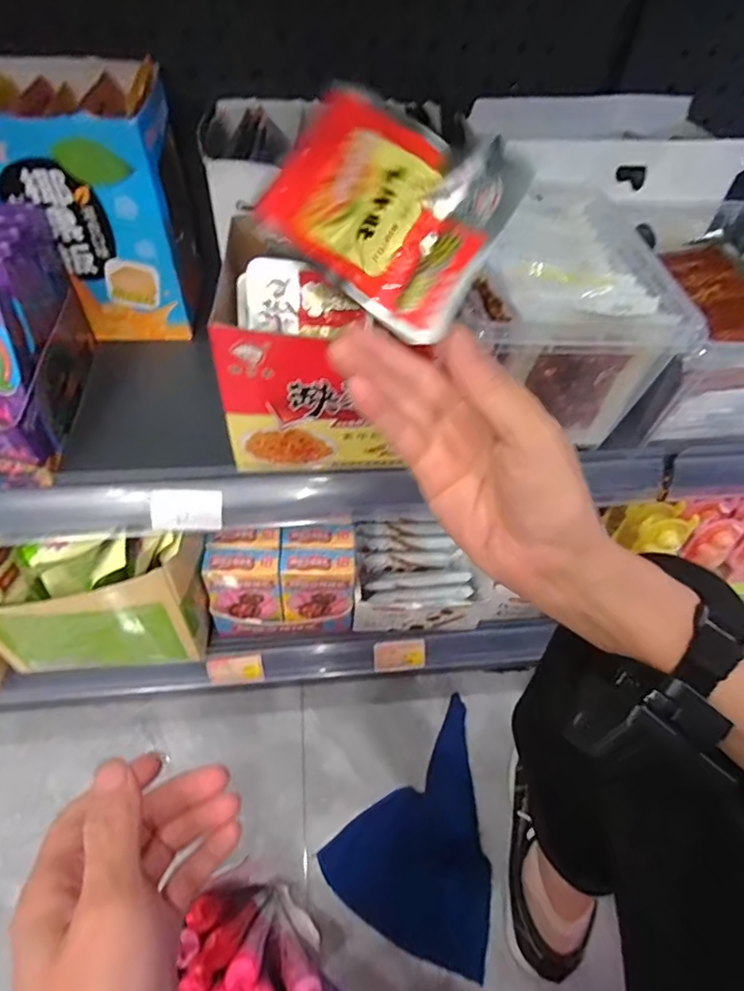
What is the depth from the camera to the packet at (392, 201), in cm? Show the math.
Edges: (294, 145), (483, 264)
Actual size across the line of sight ≈ 11.1 cm
Size in the image = sqrt((483 - 294)^2 + (264 - 145)^2) = 223 px
Focal length ≈ 540 px
Depth = focal length * actual size / size in the image = 540 * 11.1 / 223 = 26.9 cm
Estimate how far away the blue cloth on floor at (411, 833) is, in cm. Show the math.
Edges: (456, 693), (457, 974)
Actual size across the line of sight ≈ 31.3 cm
Size in the image = sqrt((457 - 456)^2 + (974 - 693)^2) = 281 px
Depth = focal length * actual size / size in the image = 540 * 31.3 / 281 = 60.1 cm
